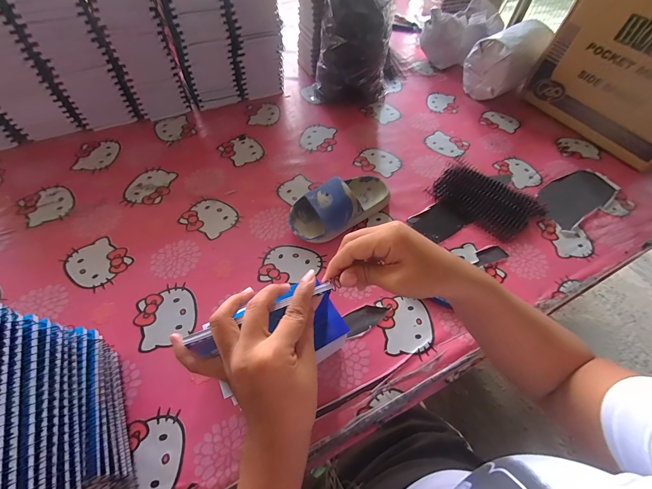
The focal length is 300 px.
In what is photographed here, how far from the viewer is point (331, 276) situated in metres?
0.28

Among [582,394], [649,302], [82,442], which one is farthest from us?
[649,302]

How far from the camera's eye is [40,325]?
0.25m

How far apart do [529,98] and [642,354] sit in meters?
1.29

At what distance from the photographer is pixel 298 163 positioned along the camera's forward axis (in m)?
0.56

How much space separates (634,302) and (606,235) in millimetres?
1330

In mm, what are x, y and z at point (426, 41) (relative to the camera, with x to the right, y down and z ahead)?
(257, -516, 775)

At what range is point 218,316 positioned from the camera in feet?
0.79

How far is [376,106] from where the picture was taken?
0.68 metres

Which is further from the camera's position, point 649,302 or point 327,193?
point 649,302

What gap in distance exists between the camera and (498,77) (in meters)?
0.65

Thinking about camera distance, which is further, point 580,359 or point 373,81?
point 373,81

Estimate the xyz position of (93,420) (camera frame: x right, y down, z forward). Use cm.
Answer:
(-20.3, 15.4, 26.5)

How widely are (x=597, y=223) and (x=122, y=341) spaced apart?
0.72 meters

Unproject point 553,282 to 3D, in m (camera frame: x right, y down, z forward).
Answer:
(0.330, 0.055, 0.442)

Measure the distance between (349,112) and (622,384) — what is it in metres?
0.61

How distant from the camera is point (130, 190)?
0.51 m

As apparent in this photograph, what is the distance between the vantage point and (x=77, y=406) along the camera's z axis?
25.3 centimetres

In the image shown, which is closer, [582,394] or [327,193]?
[582,394]

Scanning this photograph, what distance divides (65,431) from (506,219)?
584 millimetres

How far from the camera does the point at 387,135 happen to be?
2.050 feet

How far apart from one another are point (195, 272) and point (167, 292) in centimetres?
4.3

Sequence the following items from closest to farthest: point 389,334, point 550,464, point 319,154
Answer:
point 550,464, point 389,334, point 319,154
